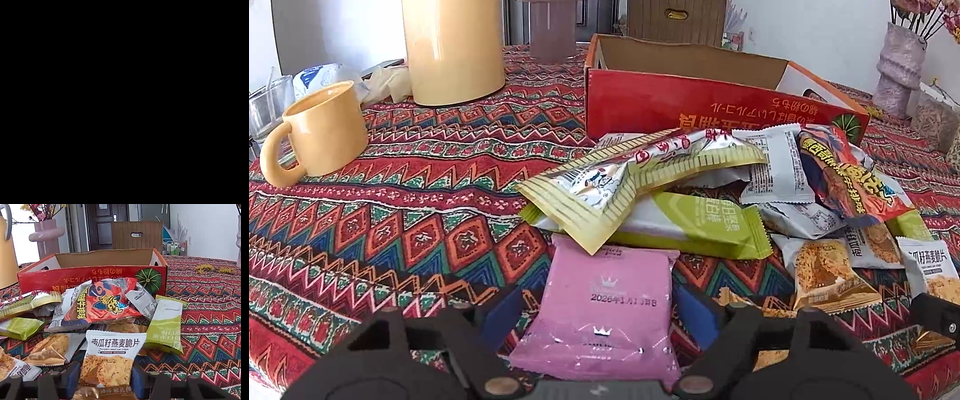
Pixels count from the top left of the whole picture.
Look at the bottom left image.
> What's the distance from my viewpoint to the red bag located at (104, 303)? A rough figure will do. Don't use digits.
Twenty-four centimetres.
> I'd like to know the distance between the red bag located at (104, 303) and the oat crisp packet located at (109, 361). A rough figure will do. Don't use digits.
Eleven centimetres.
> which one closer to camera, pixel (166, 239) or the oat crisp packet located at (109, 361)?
The oat crisp packet located at (109, 361).
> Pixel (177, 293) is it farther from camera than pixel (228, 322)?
Yes.
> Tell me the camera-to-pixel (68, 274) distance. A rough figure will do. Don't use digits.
Thirty-five centimetres.
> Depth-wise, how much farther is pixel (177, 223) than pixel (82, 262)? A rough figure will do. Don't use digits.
One hundred eighty centimetres.
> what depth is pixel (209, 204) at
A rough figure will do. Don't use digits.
One hundred twenty-two centimetres.
